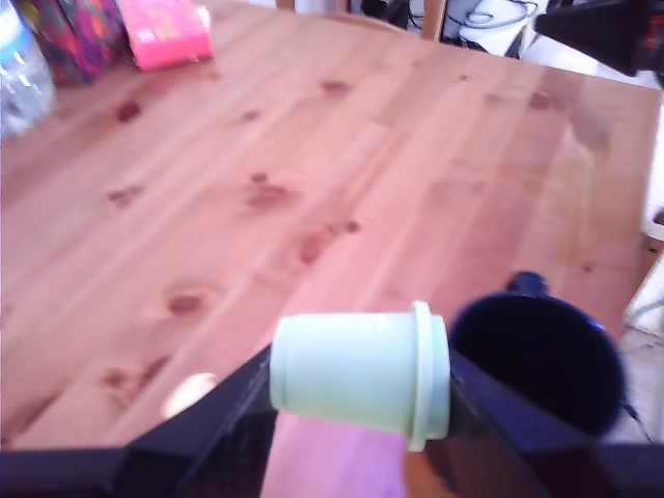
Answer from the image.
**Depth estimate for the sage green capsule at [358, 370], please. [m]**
0.112 m

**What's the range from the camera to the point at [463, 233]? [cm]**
39.4 cm

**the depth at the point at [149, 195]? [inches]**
16.8 in

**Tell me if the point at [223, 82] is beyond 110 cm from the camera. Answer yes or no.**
no

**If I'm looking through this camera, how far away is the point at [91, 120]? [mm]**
503 mm

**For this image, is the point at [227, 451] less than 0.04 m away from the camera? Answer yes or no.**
no

